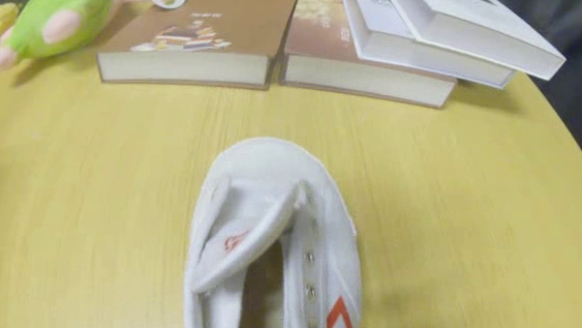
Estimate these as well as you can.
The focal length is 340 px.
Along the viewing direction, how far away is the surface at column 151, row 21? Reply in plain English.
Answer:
Judging by eye, the surface at column 151, row 21 is 32.2 centimetres from the camera.
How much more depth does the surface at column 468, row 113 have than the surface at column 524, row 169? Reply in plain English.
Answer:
How much farther the surface at column 468, row 113 is than the surface at column 524, row 169 from the camera: 4.9 centimetres.
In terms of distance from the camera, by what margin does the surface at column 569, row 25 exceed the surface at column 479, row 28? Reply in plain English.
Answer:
The extra depth of the surface at column 569, row 25 over the surface at column 479, row 28 is 30.4 centimetres.
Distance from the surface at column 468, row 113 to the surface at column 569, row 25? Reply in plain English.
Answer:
Between the surface at column 569, row 25 and the surface at column 468, row 113, the distance is 61.2 centimetres.
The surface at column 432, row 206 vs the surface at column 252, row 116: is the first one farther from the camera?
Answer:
No
